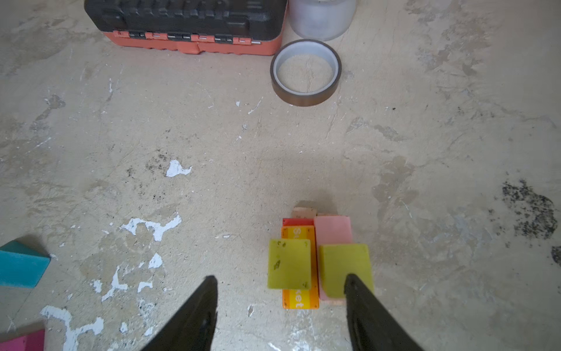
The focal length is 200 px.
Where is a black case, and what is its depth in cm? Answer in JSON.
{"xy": [184, 18], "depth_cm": 24.4}
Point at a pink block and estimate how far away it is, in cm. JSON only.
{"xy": [332, 231], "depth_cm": 16.5}
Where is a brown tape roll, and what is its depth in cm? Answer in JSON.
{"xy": [306, 72], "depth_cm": 27.1}
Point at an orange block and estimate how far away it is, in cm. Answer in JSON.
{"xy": [298, 299], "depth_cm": 15.3}
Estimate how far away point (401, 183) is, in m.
0.22
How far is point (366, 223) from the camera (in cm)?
20.7
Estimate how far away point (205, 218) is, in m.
0.22
